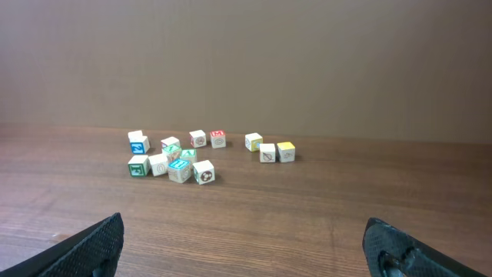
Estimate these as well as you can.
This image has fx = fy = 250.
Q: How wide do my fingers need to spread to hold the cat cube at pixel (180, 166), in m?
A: 0.041 metres or so.
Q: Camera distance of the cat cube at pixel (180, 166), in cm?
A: Looks like 44.7 centimetres.
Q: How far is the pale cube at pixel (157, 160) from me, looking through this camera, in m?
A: About 0.467 metres from the camera.
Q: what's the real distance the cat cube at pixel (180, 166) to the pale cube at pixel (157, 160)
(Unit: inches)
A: Approximately 2.1 inches.
